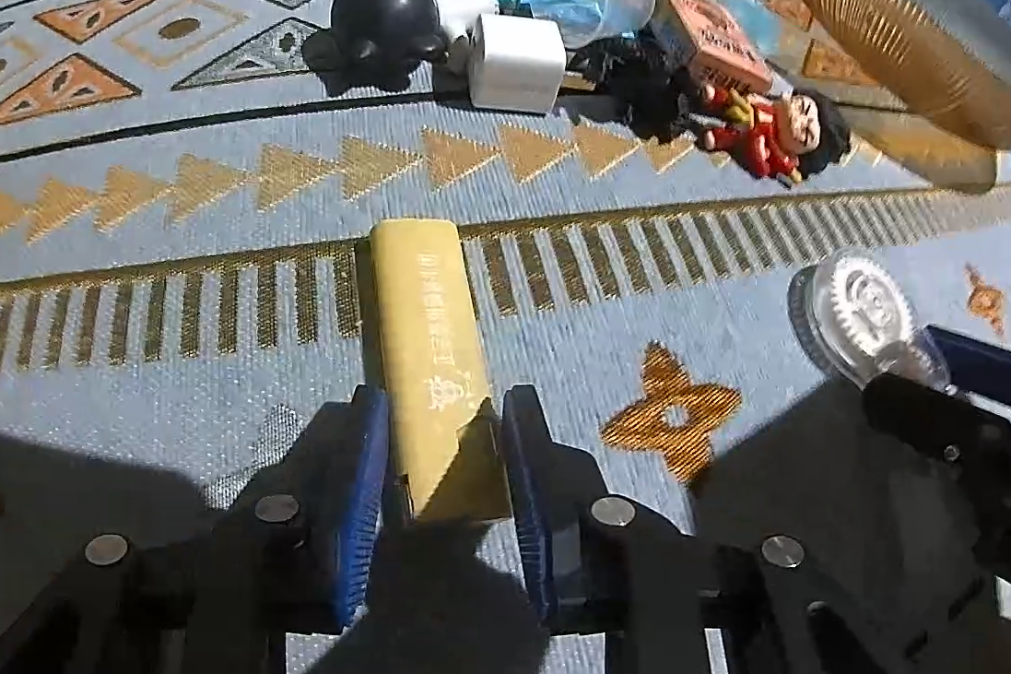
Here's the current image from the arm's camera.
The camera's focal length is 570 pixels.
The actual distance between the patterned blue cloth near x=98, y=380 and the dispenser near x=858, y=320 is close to 225 millimetres.
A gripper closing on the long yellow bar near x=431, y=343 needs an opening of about 24 millimetres.
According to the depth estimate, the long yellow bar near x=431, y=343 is 129 millimetres from the camera.
